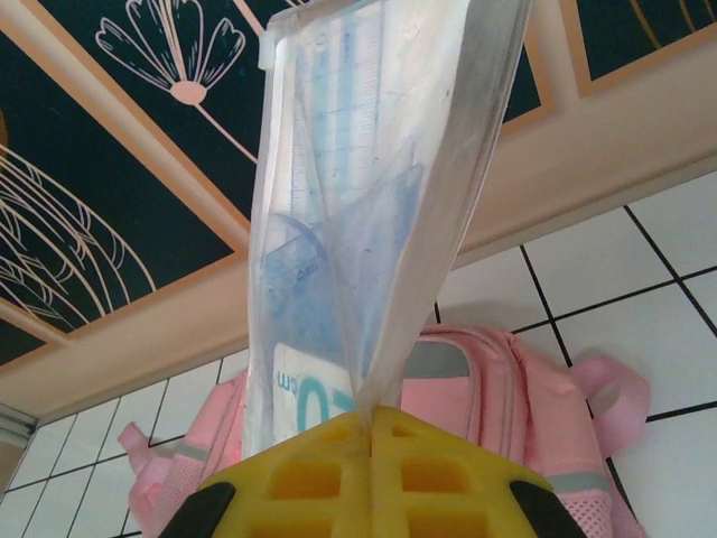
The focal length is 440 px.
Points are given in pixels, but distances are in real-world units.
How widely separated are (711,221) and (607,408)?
0.20 m

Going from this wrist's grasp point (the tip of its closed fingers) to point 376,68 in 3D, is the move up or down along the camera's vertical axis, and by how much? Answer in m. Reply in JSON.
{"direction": "up", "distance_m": 0.084}

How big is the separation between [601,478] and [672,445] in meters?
0.07

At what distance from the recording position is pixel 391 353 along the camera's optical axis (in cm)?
9.9

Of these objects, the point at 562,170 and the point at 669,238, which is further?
the point at 562,170

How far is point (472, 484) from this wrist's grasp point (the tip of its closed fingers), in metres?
0.03

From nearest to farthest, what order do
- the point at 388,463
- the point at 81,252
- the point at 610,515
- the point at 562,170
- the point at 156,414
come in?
the point at 388,463 < the point at 610,515 < the point at 562,170 < the point at 81,252 < the point at 156,414

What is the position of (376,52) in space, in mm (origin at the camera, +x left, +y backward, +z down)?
(-5, -107, -54)

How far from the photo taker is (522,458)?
0.29m

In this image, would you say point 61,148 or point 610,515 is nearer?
point 610,515

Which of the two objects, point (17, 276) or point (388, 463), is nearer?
point (388, 463)

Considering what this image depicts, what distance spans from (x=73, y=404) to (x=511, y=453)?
0.72m

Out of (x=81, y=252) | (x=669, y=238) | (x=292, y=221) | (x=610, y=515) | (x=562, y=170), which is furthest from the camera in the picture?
(x=81, y=252)

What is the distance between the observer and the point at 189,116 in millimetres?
394

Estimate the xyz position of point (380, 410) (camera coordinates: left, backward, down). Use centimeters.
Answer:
(-0.5, -9.0, 2.8)

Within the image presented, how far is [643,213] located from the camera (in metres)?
0.40

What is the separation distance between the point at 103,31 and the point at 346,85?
33.3 centimetres

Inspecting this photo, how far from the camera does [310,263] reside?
12.0 centimetres

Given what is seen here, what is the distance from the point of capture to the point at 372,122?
108mm

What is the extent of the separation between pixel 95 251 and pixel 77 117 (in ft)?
0.56

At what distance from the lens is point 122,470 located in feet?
1.81

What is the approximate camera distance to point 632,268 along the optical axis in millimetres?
376

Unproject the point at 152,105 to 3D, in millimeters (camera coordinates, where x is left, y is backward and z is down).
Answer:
(181, -386, -148)

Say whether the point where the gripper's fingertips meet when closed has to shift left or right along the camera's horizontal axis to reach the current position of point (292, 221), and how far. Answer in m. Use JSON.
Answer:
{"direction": "left", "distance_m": 0.021}

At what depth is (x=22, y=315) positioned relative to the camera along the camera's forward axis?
1.918ft

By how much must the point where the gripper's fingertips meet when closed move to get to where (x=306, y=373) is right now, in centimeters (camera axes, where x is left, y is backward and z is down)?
(1.6, -2.8, -0.7)

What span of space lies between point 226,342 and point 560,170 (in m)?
0.46
